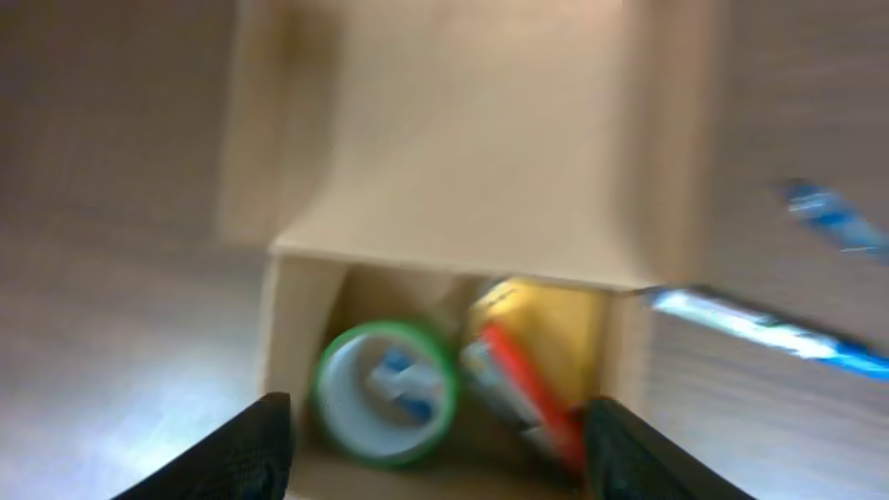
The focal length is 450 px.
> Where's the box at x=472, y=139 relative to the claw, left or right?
The side of the gripper that the box at x=472, y=139 is on is the right.
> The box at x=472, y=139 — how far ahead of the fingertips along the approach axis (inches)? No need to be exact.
The remaining forward travel before the fingers are even with the box at x=472, y=139 is 6 inches.
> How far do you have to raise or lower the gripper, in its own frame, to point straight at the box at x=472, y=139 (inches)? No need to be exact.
The TCP, moving up or down in the tool frame to center on the box at x=472, y=139, needs to go 1 inch up.
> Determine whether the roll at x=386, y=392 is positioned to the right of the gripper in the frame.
no
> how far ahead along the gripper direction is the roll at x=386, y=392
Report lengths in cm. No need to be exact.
Measured along the approach axis, the fingertips are short of the roll at x=386, y=392 by 18 centimetres.
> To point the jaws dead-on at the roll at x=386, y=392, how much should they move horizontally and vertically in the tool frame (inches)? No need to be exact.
To line the gripper up with the roll at x=386, y=392 in its own frame, it should move 2 inches left and 6 inches down.
